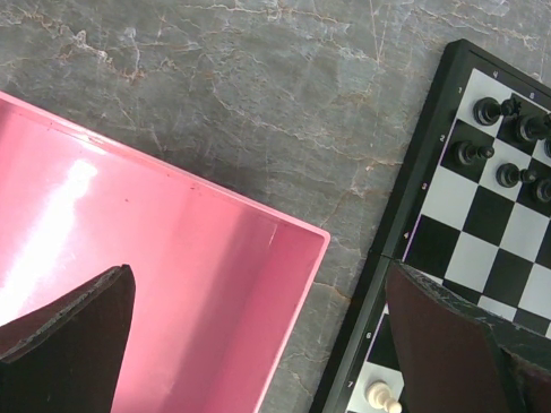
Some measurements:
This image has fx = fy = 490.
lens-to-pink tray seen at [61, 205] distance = 25.1 cm
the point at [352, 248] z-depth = 30.5 cm
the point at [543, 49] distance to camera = 33.7 cm
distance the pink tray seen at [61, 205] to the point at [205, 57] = 11.1 cm
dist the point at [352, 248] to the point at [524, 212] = 11.8 cm
